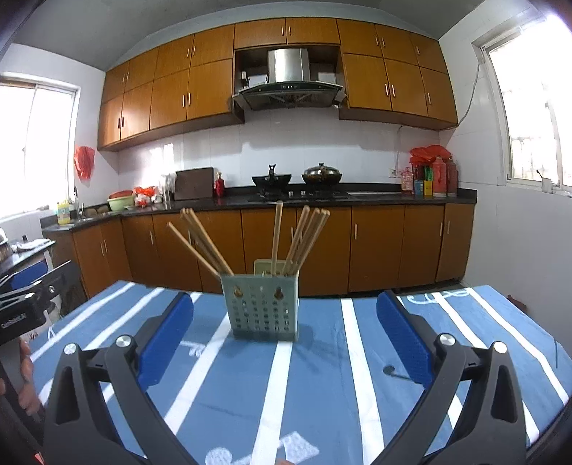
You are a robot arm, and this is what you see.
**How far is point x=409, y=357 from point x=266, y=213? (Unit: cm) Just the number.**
143.6

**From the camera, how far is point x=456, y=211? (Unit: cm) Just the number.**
139.5

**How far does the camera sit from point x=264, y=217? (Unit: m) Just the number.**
1.491

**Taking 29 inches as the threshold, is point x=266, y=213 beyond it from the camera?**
yes

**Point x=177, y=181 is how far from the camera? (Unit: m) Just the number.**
1.962

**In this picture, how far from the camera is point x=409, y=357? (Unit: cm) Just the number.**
7.1

